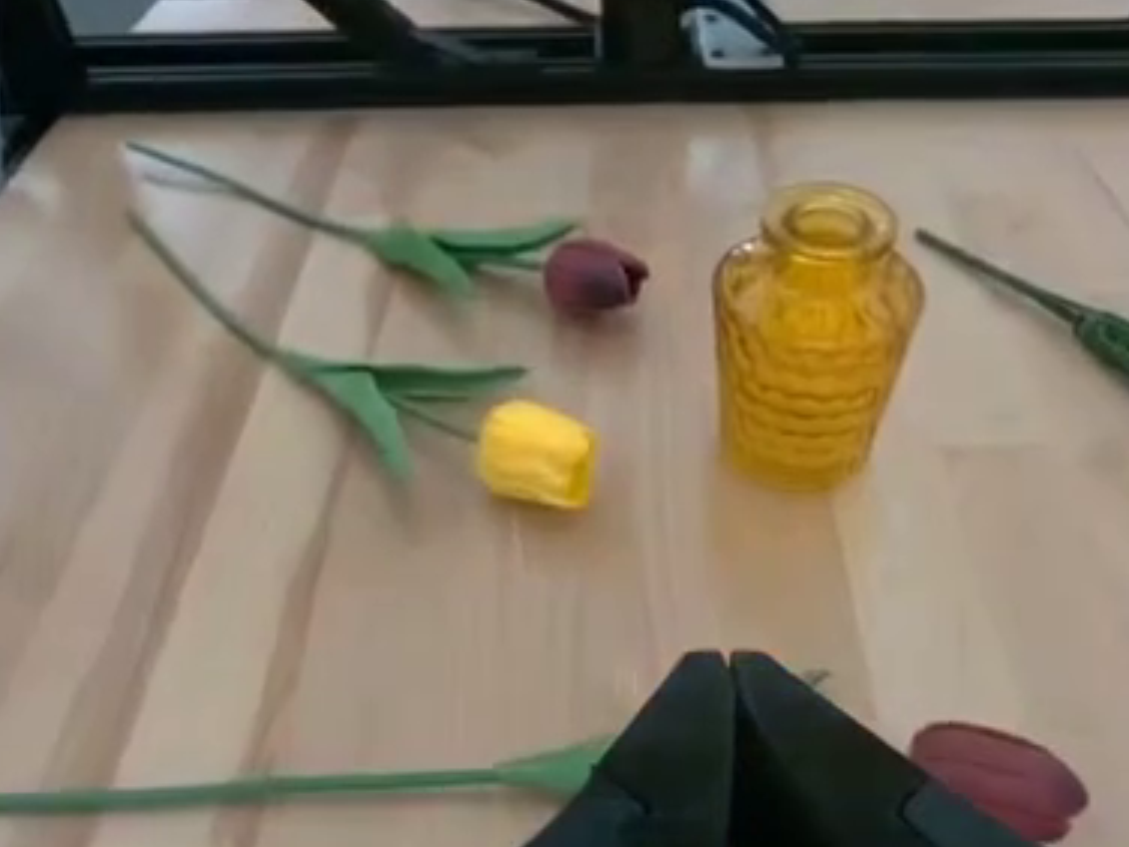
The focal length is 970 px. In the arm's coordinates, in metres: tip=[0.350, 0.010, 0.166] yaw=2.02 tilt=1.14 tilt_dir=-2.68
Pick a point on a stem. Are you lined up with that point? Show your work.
Stem: at (259, 788)
Spot straight below the gripper: below the image
Error right in the image: about -0.132 m
Error up in the image: about 0.084 m
Image right, in the arm's axes = (cos(yaw), sin(yaw)) = (cos(2.02), sin(2.02)) = (-0.434, 0.901)
Image up, in the arm's axes = (-sin(yaw), cos(yaw)) = (-0.901, -0.434)
Move = error right * image right + error up * image up = -0.132 * (-0.434, 0.901) + 0.084 * (-0.901, -0.434) = (-0.018, -0.155) m
New position = tip + move = (0.350, 0.010) + (-0.018, -0.155) = (0.332, -0.145) m
Distance to move = sqrt((-0.018)^2 + (-0.155)^2) = 0.156 m
Lined up (within 0.02 m)? 0.156 >= 0.02, so no
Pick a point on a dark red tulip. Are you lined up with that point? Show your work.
Dark red tulip: at (992, 767)
Spot straight below the gripper: below the image
Error right in the image: about 0.079 m
Error up in the image: about 0.074 m
Image right, in the arm's axes = (cos(yaw), sin(yaw)) = (cos(2.02), sin(2.02)) = (-0.434, 0.901)
Image up, in the arm's axes = (-sin(yaw), cos(yaw)) = (-0.901, -0.434)
Move = error right * image right + error up * image up = 0.079 * (-0.434, 0.901) + 0.074 * (-0.901, -0.434) = (-0.101, 0.039) m
New position = tip + move = (0.350, 0.010) + (-0.101, 0.039) = (0.249, 0.049) m
Distance to move = sqrt((-0.101)^2 + 0.039^2) = 0.108 m
Lined up (within 0.02 m)? 0.108 >= 0.02, so no
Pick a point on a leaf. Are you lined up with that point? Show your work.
Leaf: at (400, 244)
Spot straight below the gripper: below the image
Error right in the image: about -0.133 m
Error up in the image: about 0.360 m
Image right, in the arm's axes = (cos(yaw), sin(yaw)) = (cos(2.02), sin(2.02)) = (-0.434, 0.901)
Image up, in the arm's axes = (-sin(yaw), cos(yaw)) = (-0.901, -0.434)
Move = error right * image right + error up * image up = -0.133 * (-0.434, 0.901) + 0.360 * (-0.901, -0.434) = (-0.267, -0.276) m
New position = tip + move = (0.350, 0.010) + (-0.267, -0.276) = (0.083, -0.266) m
Distance to move = sqrt((-0.267)^2 + (-0.276)^2) = 0.384 m
Lined up (within 0.02 m)? 0.384 >= 0.02, so no
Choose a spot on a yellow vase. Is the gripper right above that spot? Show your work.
Yellow vase: at (821, 289)
Spot straight below the gripper: below the image
Error right in the image: about 0.045 m
Error up in the image: about 0.213 m
Image right, in the arm's axes = (cos(yaw), sin(yaw)) = (cos(2.02), sin(2.02)) = (-0.434, 0.901)
Image up, in the arm's axes = (-sin(yaw), cos(yaw)) = (-0.901, -0.434)
Move = error right * image right + error up * image up = 0.045 * (-0.434, 0.901) + 0.213 * (-0.901, -0.434) = (-0.211, -0.052) m
New position = tip + move = (0.350, 0.010) + (-0.211, -0.052) = (0.139, -0.042) m
Distance to move = sqrt((-0.211)^2 + (-0.052)^2) = 0.217 m
Lined up (within 0.02 m)? 0.217 >= 0.02, so no
